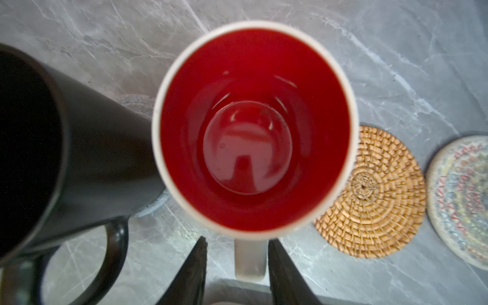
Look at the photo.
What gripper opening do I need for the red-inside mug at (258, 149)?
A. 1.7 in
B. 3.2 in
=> B.
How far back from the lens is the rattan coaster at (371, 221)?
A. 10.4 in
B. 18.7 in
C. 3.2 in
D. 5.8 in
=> D.
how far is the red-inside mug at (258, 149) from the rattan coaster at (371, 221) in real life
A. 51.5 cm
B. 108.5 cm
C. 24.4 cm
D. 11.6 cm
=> D.
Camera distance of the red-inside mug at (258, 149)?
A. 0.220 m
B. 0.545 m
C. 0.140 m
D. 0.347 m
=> C.
